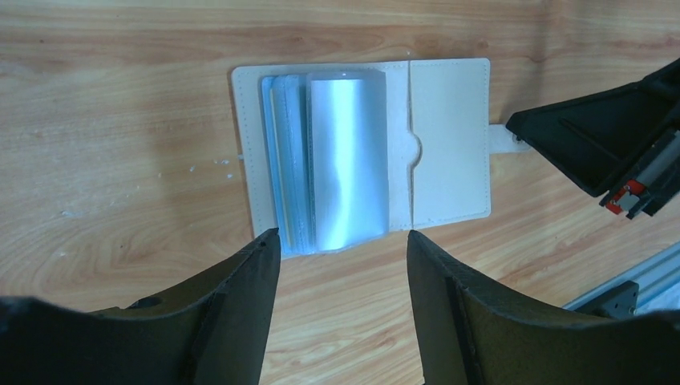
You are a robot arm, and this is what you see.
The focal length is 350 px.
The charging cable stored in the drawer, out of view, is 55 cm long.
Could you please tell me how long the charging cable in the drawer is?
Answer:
The charging cable in the drawer is 55 cm long.
Tell me how far into the scene pixel 463,326 sits, measured from the camera. Give it in cm. Digits only.
Answer:
7.9
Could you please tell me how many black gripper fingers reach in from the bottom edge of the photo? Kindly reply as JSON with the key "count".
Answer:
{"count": 2}
Estimate the distance from the camera to the card holder at 449,144. Give it in cm. Digits only.
Answer:
23.3
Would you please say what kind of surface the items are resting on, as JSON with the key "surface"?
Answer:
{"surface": "light brown wood-grain surface"}
How far does pixel 553,43 lie from the point of view of this shot in cm? Digits only.
Answer:
26.8
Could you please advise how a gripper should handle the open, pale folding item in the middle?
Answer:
Grip it gently by an outer edge and lift it slowly so that it doesn't bend or slip.
